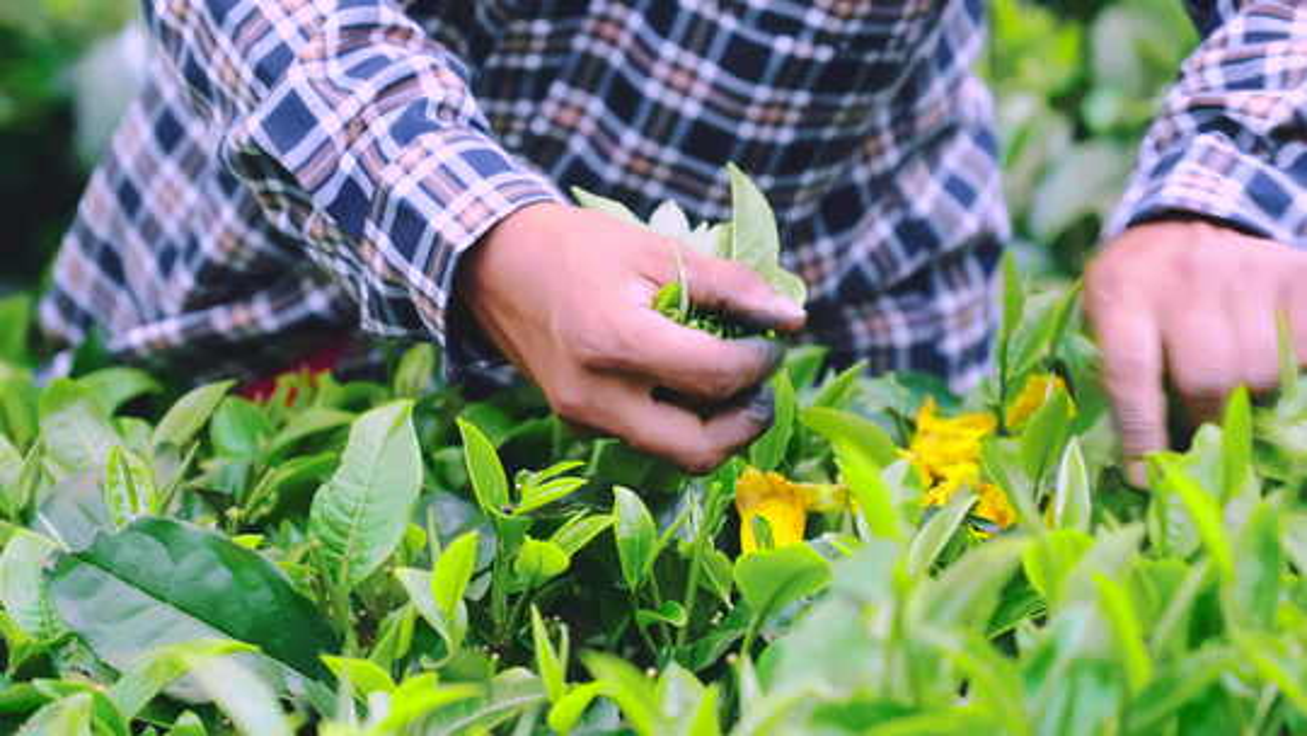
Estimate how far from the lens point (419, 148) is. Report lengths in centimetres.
101.2 cm.
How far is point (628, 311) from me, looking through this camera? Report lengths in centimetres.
91.6 cm.
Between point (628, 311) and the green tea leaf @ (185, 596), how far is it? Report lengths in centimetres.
20.6 cm.
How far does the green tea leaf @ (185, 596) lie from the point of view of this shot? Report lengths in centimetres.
89.0 cm.
